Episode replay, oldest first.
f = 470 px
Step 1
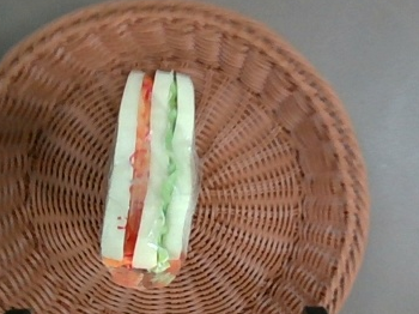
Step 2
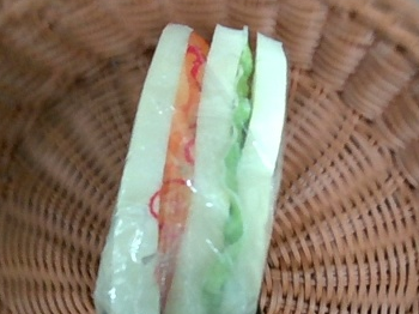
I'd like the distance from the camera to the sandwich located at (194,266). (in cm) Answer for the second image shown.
~12.5 cm
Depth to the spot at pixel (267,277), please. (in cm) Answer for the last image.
~21.9 cm
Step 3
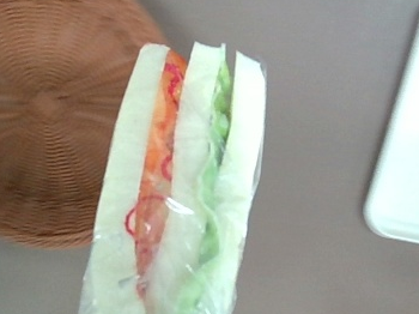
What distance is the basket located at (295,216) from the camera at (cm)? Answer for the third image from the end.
~36.5 cm
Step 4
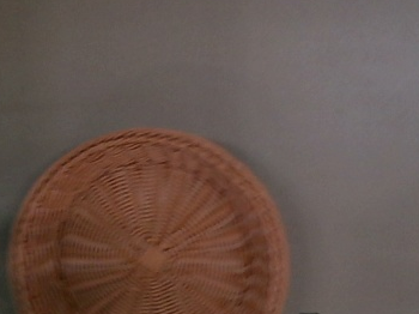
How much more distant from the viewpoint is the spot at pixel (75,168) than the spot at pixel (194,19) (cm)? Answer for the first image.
~6.1 cm
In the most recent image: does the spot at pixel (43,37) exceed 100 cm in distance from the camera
no
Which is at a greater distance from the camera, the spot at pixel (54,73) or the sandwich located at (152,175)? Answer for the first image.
the spot at pixel (54,73)
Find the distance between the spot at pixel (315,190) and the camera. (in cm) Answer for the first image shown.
~34.7 cm
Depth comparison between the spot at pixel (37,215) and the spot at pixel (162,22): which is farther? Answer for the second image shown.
the spot at pixel (37,215)
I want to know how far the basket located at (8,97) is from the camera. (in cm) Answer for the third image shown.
~49.9 cm
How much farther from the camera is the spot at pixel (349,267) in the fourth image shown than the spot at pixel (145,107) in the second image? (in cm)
39.4 cm
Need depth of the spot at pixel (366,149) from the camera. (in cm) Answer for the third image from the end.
~20.7 cm
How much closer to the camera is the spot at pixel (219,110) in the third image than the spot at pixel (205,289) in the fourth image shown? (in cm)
37.4 cm
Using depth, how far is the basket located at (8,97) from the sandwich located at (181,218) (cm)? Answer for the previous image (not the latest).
~43.1 cm
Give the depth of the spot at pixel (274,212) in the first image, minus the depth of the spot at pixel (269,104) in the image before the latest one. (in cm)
-12.8 cm
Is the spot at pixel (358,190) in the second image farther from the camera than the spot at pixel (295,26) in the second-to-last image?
no
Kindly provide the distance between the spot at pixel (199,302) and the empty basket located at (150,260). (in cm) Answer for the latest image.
~7.4 cm
